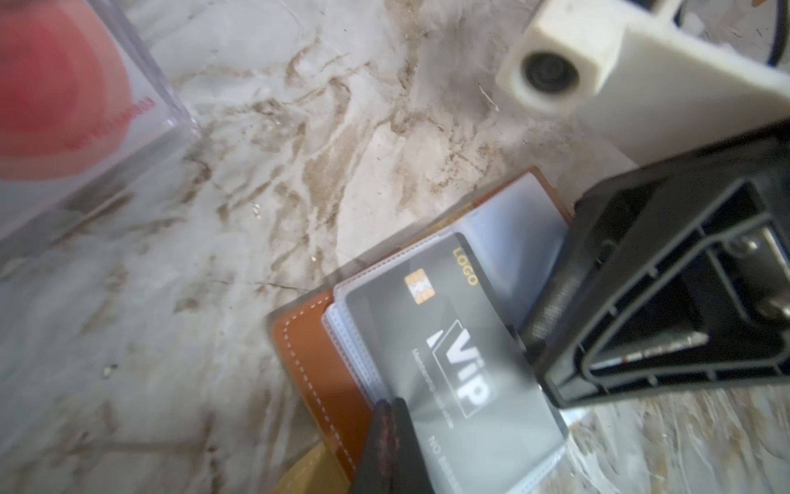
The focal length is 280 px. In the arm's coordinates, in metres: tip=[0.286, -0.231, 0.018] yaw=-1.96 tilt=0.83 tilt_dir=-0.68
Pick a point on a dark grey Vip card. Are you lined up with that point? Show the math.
Dark grey Vip card: at (449, 350)
Going straight down, the gripper lands at: (379, 415)
Error right in the image ≈ 0.023 m
Error up in the image ≈ 0.021 m
Image right, in the arm's axes = (cos(yaw), sin(yaw)) = (cos(-1.96), sin(-1.96)) = (-0.379, -0.925)
Image up, in the arm's axes = (-sin(yaw), cos(yaw)) = (0.925, -0.379)
Move = error right × image right + error up × image up = 0.023 × (-0.379, -0.925) + 0.021 × (0.925, -0.379) = (0.011, -0.029) m
Target = tip + move = (0.286, -0.231) + (0.011, -0.029) = (0.297, -0.260) m
Distance to move = √(0.011² + (-0.029)²) = 0.031 m
Lined up (within 0.02 m)? 0.031 ≥ 0.02, so no
